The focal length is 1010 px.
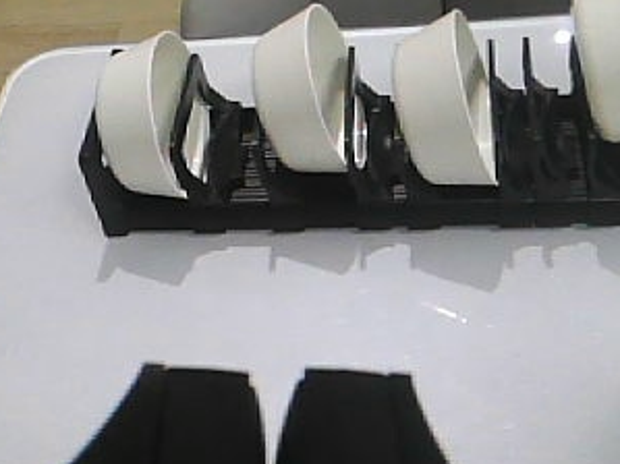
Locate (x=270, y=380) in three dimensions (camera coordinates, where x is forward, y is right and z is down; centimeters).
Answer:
(63.4, -2.5, 9.2)

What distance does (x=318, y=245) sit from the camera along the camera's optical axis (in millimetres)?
700

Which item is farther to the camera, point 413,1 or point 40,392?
point 413,1

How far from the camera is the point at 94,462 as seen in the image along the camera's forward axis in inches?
3.62

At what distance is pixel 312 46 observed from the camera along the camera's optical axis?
666mm

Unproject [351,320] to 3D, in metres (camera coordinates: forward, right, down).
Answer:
(0.657, 0.027, 0.057)

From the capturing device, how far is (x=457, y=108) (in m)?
0.622

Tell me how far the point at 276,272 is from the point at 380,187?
0.091 metres

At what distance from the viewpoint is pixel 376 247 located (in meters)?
0.695

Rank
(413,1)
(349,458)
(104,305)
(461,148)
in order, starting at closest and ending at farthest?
(349,458) → (461,148) → (104,305) → (413,1)

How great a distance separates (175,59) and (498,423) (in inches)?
13.03

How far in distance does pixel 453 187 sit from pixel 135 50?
23.3 cm

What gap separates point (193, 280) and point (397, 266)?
13.8 cm

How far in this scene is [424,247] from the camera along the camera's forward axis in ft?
2.264

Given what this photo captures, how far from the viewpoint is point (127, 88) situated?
26.25 inches

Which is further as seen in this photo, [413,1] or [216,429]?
[413,1]

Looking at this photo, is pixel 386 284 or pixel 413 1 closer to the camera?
pixel 386 284

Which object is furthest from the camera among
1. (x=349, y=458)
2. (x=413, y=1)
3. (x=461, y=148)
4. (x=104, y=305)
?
(x=413, y=1)

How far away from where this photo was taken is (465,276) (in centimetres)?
66.9

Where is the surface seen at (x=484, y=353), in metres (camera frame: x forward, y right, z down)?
(0.630, 0.107, 0.074)

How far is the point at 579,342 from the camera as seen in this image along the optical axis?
62.6 centimetres

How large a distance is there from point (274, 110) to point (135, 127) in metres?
0.092

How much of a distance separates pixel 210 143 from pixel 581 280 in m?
0.276
